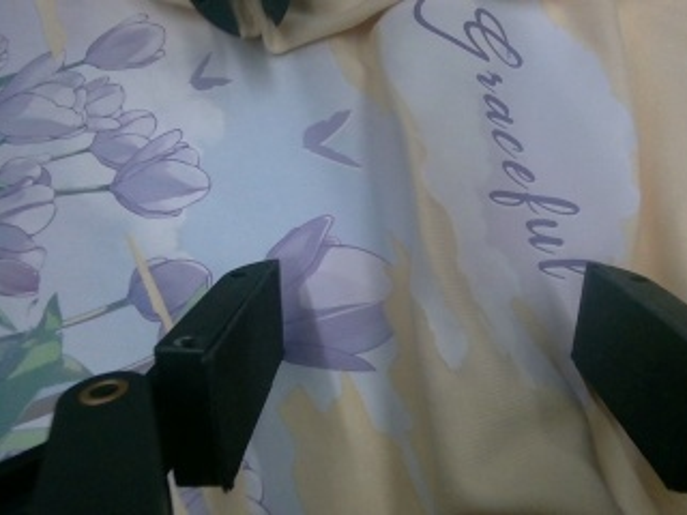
### depth from camera for point <447, 473>
Roughly is fine.
3 inches.

### Would you say point <101, 333> lies more than 2 inches from where the camera is? Return a boolean.
True

### Not the pixel distance, the real one: how far is point <308, 449> from point <101, 333>? Roughly is fine.
2 inches.

### In this photo, does point <78, 192> lie less than 10 inches from the point the shot was taken from? Return a boolean.
True

### I want to know how far point <647, 284> is from the camera. Roughly is fine.
3 inches.

